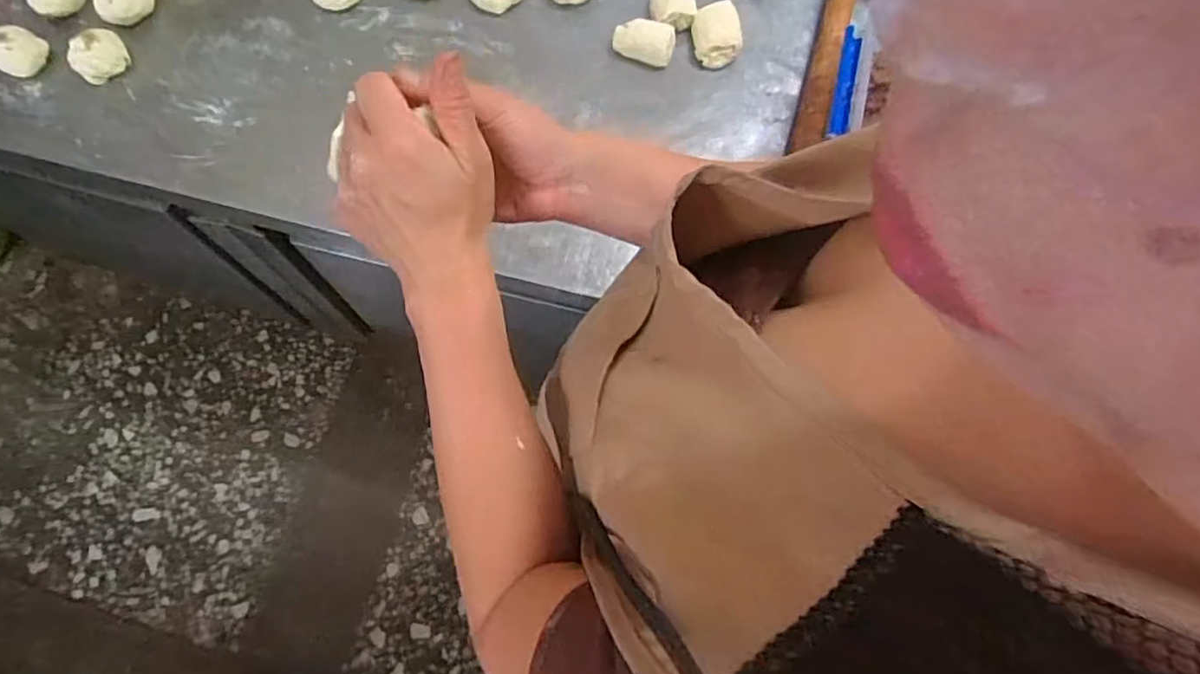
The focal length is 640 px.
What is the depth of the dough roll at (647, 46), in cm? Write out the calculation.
Opposite edges: (612, 33), (674, 49)
Physical size: about 8.1 cm
Size in pixels = sqrt((674 - 612)^2 + (49 - 33)^2) = 64 px
Depth = focal length * physical size / size in pixels = 640 * 8.1 / 64 = 81.0 cm
